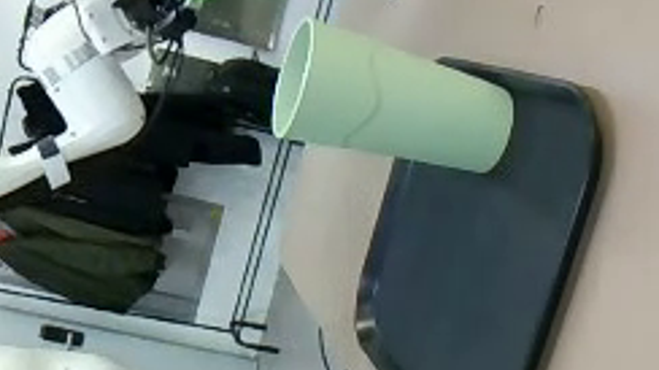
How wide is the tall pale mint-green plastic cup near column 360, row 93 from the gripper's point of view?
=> 7 cm
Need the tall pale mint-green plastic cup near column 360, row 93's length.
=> 17 cm
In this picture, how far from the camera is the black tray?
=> 70 cm
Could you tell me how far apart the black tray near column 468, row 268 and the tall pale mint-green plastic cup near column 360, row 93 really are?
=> 16 cm
